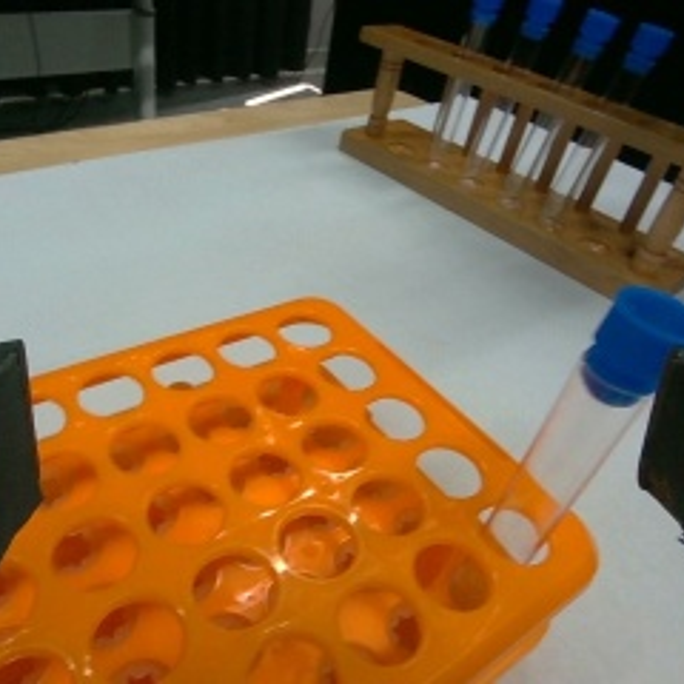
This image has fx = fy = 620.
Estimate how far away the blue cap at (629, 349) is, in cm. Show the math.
Real size ≈ 1.9 cm
Opposite edges: (603, 377), (675, 301)
Size in pixels = √((675 - 603)² + (377 - 301)²) = 105 px
Depth = focal length × real size / size in pixels = 620 × 1.9 / 105 = 11.2 cm
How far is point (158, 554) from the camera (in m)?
0.137
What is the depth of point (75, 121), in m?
1.973
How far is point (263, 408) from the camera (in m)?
0.176
